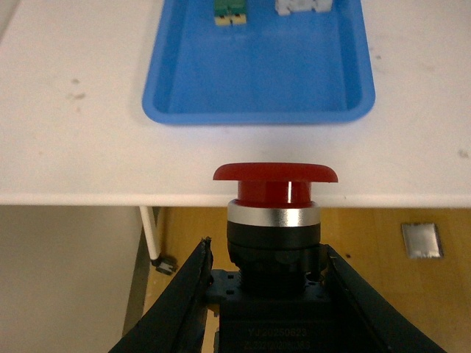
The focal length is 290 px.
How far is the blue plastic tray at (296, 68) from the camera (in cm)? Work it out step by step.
Actual span ~ 26.1 cm
Opposite edges: (151, 62), (369, 62)
Span in pixels = 369 - 151 = 218 px
Distance from the camera = focal length * actual span / span in pixels = 290 * 26.1 / 218 = 34.7 cm
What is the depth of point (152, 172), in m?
0.34
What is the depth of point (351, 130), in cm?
33.5
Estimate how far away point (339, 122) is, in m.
0.32
